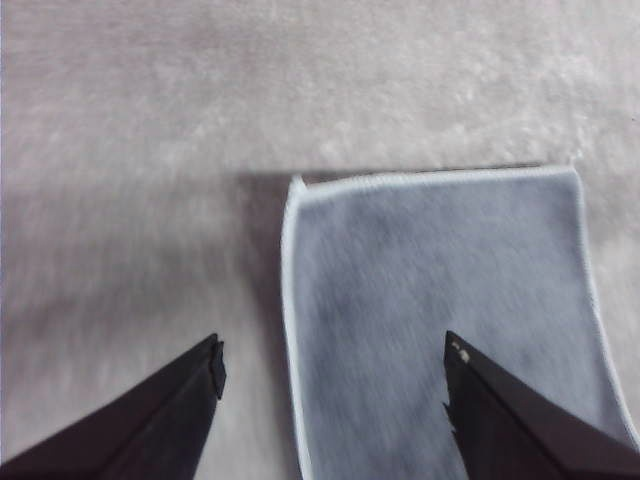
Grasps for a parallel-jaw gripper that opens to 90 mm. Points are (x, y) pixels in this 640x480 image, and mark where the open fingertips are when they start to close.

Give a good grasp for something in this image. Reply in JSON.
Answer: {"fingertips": [[248, 220], [316, 246]]}

